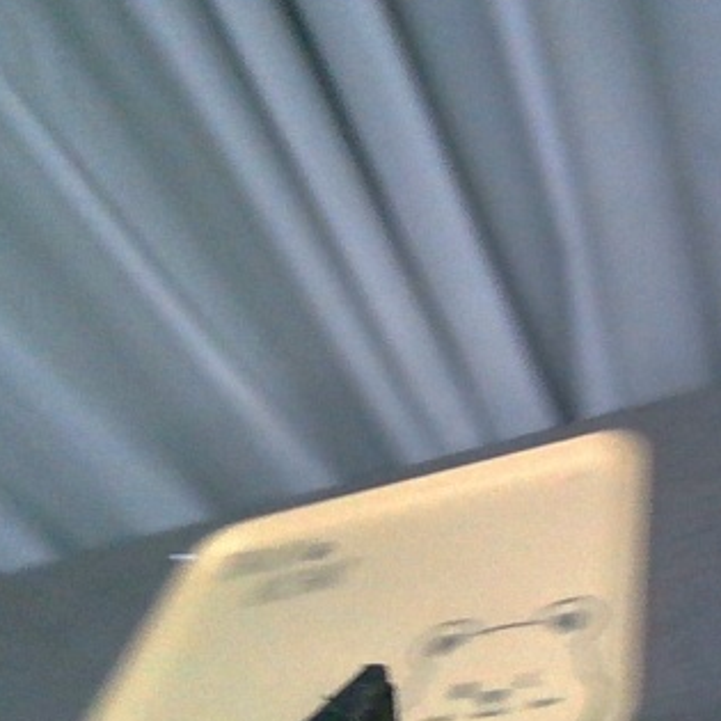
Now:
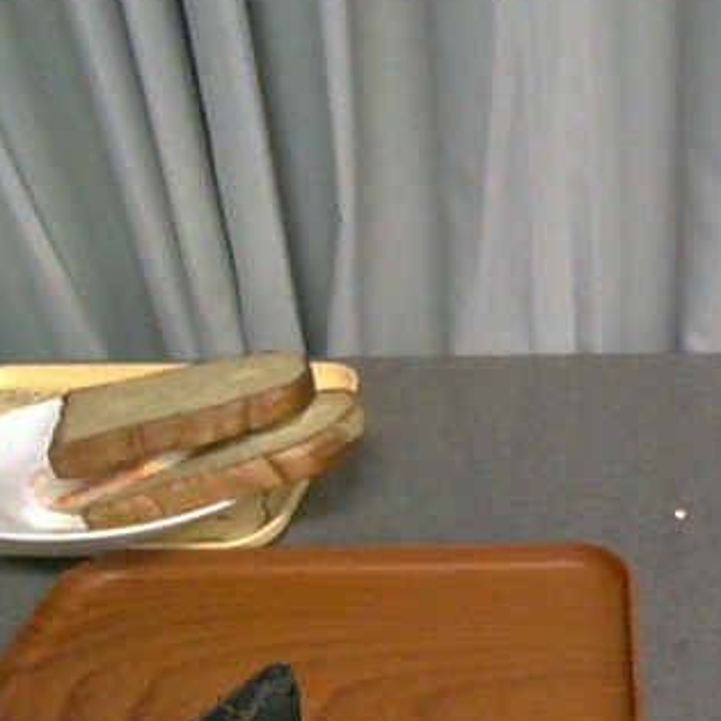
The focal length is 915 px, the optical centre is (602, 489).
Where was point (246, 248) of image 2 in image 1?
[458, 315]
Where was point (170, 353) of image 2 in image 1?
[396, 457]
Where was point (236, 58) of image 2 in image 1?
[392, 81]
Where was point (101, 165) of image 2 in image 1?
[271, 266]
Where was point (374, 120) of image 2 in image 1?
[581, 104]
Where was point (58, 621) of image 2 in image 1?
out of view
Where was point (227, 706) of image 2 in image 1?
on the gripper
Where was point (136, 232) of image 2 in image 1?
[329, 333]
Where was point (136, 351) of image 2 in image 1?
[363, 463]
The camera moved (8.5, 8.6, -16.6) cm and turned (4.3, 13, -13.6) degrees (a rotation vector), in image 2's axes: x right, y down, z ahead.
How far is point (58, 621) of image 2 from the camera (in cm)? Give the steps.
Match in image 1: out of view, so can't triangulate
Estimated depth ~ 46.4 cm
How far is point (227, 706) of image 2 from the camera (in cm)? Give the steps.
Match in image 1: it moves with the camera, so can't triangulate
Estimated depth ~ 8.9 cm
